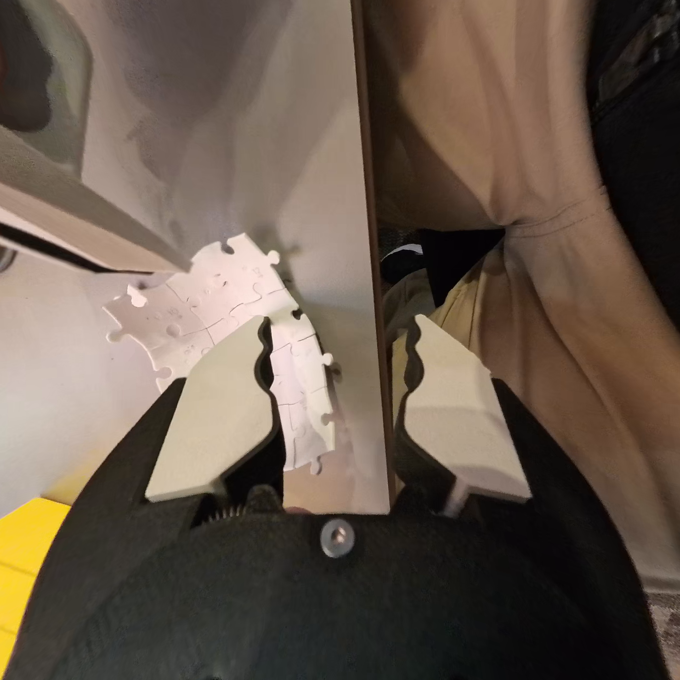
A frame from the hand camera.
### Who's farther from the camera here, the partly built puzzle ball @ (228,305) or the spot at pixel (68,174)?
partly built puzzle ball @ (228,305)

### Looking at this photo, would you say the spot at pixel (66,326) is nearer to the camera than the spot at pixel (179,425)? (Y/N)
N

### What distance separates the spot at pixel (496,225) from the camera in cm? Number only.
18.6

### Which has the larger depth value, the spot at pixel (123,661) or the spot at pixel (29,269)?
spot at pixel (29,269)

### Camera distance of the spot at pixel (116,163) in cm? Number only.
13.4

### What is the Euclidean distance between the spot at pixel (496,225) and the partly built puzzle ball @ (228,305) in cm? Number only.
17.3

